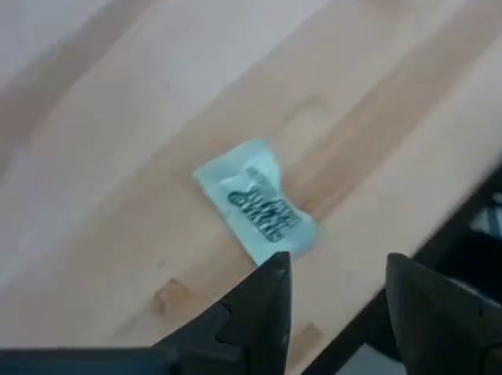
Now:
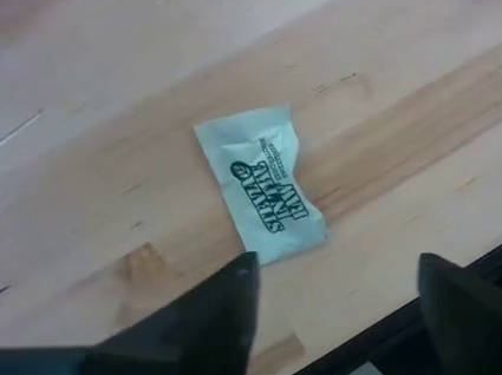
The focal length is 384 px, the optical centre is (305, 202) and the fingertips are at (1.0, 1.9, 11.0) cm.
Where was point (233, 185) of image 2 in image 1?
[233, 212]
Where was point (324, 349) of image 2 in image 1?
[334, 333]
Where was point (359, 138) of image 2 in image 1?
[326, 147]
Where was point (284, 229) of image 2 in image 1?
[282, 237]
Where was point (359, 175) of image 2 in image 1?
[333, 177]
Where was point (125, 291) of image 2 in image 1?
[160, 323]
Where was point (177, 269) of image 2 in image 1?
[200, 294]
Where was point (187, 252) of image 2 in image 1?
[206, 278]
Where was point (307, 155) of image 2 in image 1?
[288, 171]
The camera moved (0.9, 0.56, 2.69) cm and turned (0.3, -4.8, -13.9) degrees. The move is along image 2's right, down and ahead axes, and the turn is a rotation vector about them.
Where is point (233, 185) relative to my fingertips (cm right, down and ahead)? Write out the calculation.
In image 1: (233, 212)
Lens distortion: small
Corrected for the turn = (233, 212) rotated by (-0.3, 4.8, 13.9) degrees = (265, 200)
Shift in x = 265 − 233 = 32 px
Pixels from centre = 265 − 305 = -40 px
Depth = (focal length × move right − pixels from centre × move ahead) ÷ shift = (384 × 0.9 − (-40) × 2.69) ÷ 32 = (345.6 − (-107.6)) ÷ 32 = 453.2 ÷ 32 = 14.2 cm
Right of the camera = (x − centre x) × depth ÷ focal length = (233 − 305) × 14.2 ÷ 384 = -2.7 cm
Down from the camera = (y − centre y) × depth ÷ focal length = (185 − 202) × 14.2 ÷ 384 = -0.6 cm
Offset = (right, down, depth) − fingertips = (-2.7, -0.6, 14.2) − (1.0, 1.9, 11.0) = (-3.7, -2.5, 3.2) cm
Between the fingers? no
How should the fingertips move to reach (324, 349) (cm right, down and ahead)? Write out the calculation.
In image 1: (334, 333)
Lens distortion: small
Corrected for the turn = (334, 333) rotated by (-0.3, 4.8, 13.9) degrees = (333, 343)
Shift in x = 333 − 324 = 9 px, too small to triangulate
Depth by eye ≈ 18.8 cm
Right of the camera = (x − centre x) × depth ÷ focal length = (324 − 305) × 18.8 ÷ 384 = 0.9 cm
Down from the camera = (y − centre y) × depth ÷ focal length = (349 − 202) × 18.8 ÷ 384 = 7.2 cm
Offset = (right, down, depth) − fingertips = (0.9, 7.2, 18.8) − (1.0, 1.9, 11.0) = (-0.1, 5.3, 7.8) cm
Between the fingers? no
